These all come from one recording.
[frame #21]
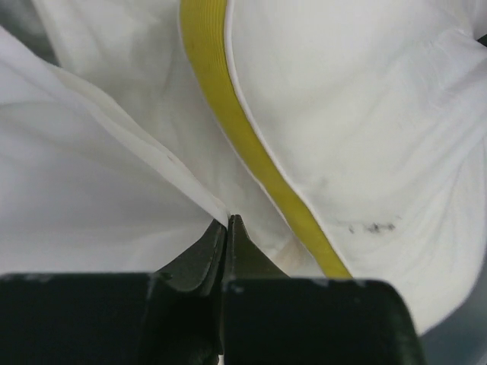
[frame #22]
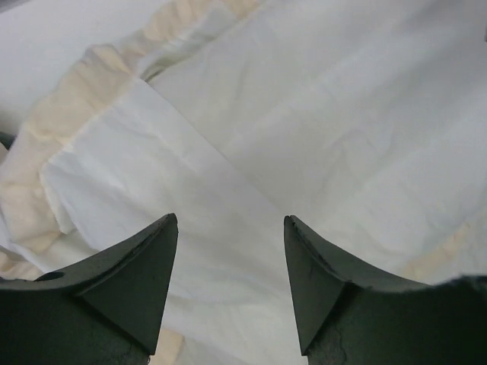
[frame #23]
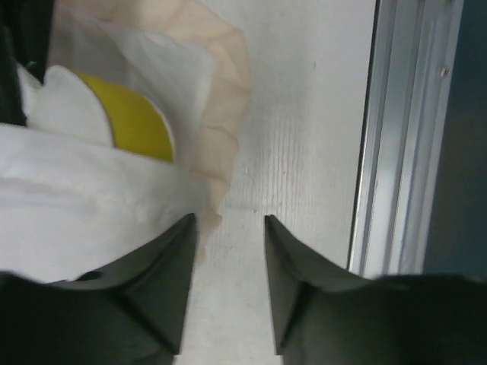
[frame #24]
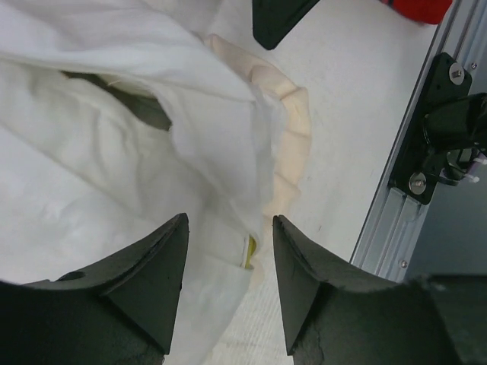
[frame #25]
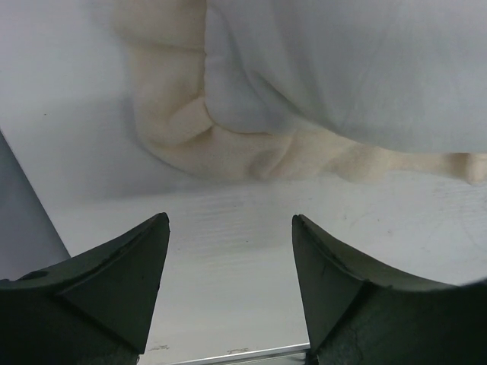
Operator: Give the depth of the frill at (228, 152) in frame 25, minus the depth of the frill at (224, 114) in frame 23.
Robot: -13.8cm.
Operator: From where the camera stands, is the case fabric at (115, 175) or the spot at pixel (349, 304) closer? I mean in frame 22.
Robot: The spot at pixel (349, 304).
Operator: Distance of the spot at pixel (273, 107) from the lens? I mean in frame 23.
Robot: 29.2cm.
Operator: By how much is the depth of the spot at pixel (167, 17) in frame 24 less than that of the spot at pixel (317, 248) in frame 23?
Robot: 16.2cm.
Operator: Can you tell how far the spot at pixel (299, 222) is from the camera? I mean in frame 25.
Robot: 13.4cm.
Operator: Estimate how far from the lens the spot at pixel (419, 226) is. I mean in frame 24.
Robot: 39.2cm.
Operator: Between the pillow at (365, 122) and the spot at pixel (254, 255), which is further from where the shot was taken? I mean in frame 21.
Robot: The pillow at (365, 122).
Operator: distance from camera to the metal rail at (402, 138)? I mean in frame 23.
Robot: 31.1cm.
